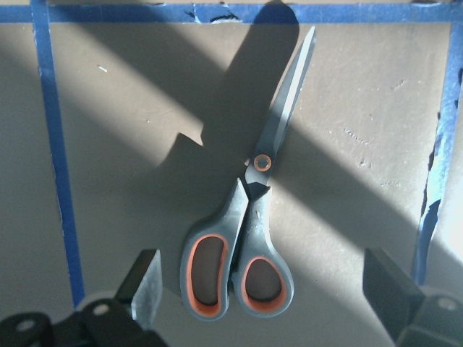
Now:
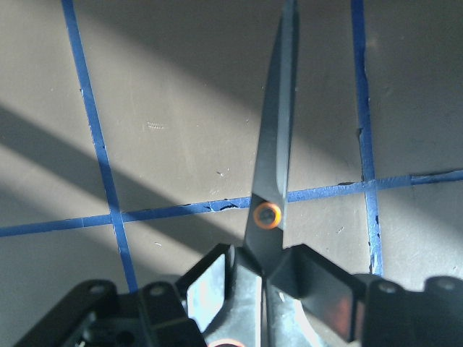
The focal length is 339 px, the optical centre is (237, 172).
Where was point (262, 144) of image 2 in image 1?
moved
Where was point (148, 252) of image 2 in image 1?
[85, 82]
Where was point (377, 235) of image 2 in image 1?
[455, 102]
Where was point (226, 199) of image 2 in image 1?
[222, 3]
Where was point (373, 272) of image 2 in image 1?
[434, 165]
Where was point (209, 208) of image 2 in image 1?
[192, 16]
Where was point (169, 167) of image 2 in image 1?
out of view
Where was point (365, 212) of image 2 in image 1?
[445, 60]
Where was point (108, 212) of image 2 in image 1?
[27, 2]
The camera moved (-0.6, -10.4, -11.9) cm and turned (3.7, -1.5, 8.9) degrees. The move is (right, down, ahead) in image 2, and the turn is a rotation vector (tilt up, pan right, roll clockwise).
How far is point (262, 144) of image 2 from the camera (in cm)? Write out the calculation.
Match in image 1: it moved, so can't triangulate
Depth by eye ≈ 13.0 cm
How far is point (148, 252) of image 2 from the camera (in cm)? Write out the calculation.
Match in image 1: (85, 82)
Lens distortion: small
With the camera's turn undone = (85, 82) rotated by (-3.7, 1.5, -8.9) degrees = (87, 129)
Parallax in y = 129 - 252 = -123 px
Pixels from centre = 129 - 172 = -43 px
Depth = (focal length * move down - pixels from centre * move ahead) / parallax = (339 * (-10.4) - (-43) * (-11.9)) / (-123) = (-3525.6 - 511.7) / (-123) = -4037.3 / (-123) = 32.8 cm
